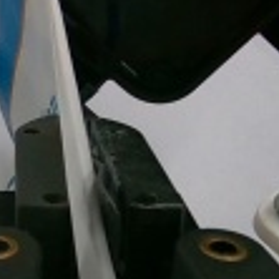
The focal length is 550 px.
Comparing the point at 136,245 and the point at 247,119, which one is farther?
the point at 247,119

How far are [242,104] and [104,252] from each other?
0.348m

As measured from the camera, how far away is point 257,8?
0.188 m

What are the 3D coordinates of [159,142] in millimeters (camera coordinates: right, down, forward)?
(11, 2, 348)

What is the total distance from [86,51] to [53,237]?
133 mm

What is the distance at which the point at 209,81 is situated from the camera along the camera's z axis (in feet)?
1.367

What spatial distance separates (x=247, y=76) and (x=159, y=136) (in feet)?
0.423

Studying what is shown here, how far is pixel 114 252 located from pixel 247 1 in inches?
4.88

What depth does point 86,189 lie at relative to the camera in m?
0.097

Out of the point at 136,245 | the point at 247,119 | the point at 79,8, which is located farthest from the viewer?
the point at 247,119

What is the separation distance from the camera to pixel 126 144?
0.357 feet

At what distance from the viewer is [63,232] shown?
8.5 centimetres

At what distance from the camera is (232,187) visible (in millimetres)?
370

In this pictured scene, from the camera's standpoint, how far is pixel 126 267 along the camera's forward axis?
0.086 meters

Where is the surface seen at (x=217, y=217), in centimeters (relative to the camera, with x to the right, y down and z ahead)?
(4.5, 4.7, 34.6)

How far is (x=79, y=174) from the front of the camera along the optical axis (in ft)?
0.321

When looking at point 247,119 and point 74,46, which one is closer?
point 74,46

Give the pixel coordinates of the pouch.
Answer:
[41, 94]
